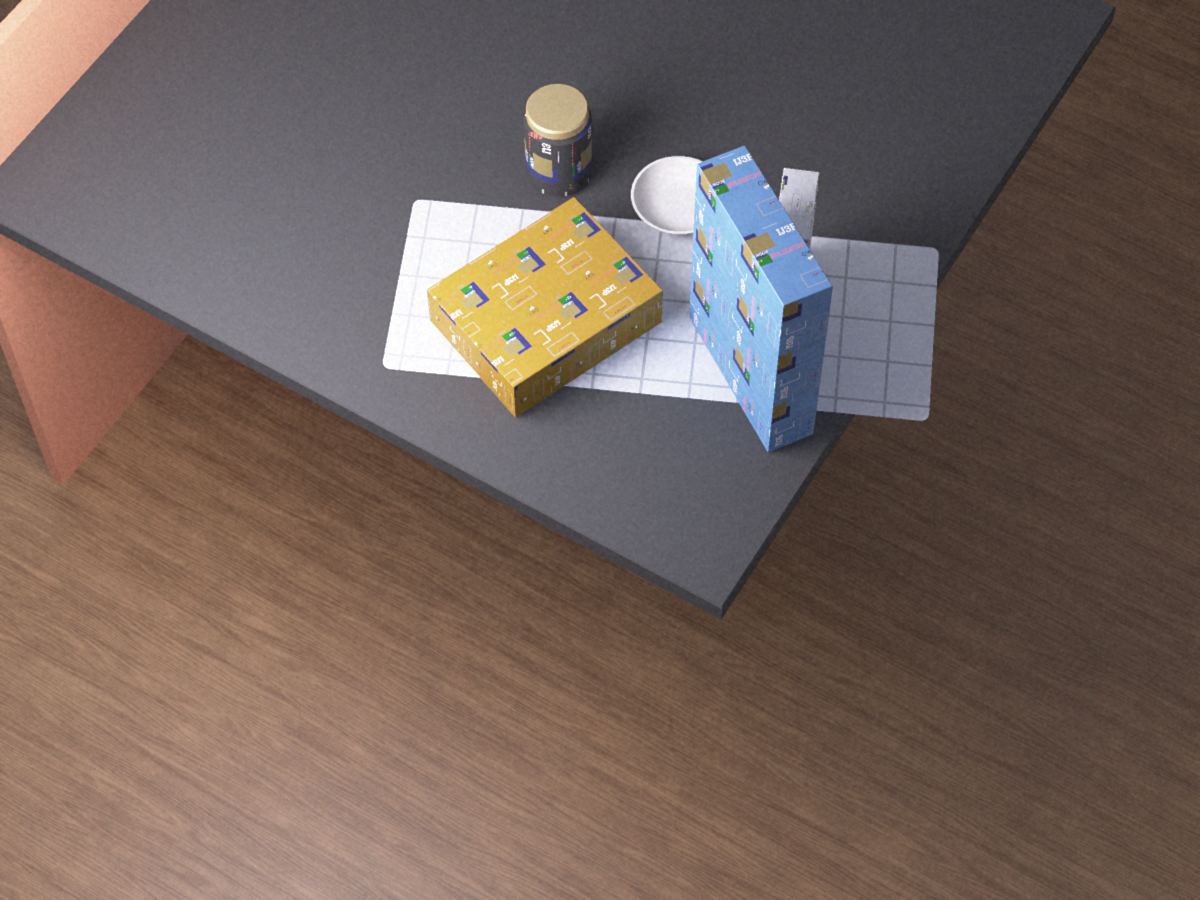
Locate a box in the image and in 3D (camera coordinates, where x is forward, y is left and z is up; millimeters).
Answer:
(758,298), at (2603, -163, 156)

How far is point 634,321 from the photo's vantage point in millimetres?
2827

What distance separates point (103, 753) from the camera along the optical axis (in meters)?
3.308

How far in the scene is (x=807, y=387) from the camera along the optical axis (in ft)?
8.859

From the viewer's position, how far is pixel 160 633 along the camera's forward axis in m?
3.397

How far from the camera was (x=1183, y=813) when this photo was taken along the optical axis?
10.694ft

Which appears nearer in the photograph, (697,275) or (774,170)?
(697,275)

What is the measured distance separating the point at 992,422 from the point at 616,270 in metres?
0.920

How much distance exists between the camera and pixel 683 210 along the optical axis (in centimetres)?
294.8

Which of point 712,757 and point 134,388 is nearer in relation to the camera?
point 712,757

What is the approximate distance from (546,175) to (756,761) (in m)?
0.857

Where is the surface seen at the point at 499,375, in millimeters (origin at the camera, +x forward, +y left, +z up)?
(2772, 110, 82)

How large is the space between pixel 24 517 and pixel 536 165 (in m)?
1.011

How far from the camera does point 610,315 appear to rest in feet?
9.186

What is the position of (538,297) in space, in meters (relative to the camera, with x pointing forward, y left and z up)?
(2.812, 0.068, 0.170)

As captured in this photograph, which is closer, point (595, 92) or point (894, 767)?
point (595, 92)

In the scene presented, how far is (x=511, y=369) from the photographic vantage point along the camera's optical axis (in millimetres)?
2764

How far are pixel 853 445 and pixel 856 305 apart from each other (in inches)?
26.80
